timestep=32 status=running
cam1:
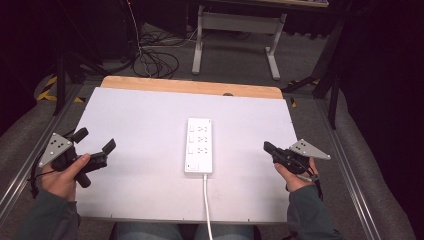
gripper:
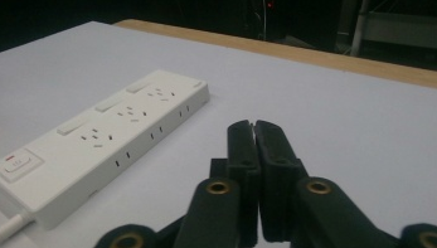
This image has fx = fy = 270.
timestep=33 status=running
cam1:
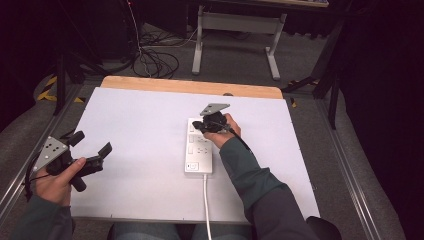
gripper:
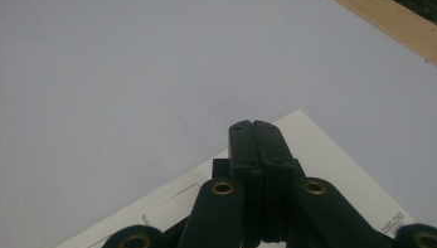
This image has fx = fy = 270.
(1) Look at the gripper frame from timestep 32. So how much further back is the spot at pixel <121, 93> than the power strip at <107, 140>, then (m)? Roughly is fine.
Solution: about 0.07 m
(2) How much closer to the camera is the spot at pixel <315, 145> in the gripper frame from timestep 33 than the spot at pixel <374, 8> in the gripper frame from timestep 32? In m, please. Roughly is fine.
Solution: 1.53 m
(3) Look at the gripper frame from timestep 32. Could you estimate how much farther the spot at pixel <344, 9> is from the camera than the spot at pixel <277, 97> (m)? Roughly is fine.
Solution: about 1.40 m
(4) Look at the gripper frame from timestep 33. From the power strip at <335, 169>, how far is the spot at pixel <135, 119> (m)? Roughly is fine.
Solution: about 0.13 m
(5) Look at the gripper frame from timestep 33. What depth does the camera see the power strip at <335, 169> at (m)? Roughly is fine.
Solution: about 0.15 m
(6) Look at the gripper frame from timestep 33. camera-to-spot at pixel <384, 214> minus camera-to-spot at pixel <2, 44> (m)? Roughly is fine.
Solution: about -0.10 m
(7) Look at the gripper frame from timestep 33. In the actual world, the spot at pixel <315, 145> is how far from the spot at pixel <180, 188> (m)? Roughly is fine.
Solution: about 0.08 m
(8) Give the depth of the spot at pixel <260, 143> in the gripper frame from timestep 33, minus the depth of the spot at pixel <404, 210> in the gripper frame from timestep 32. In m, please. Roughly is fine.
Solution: -0.12 m
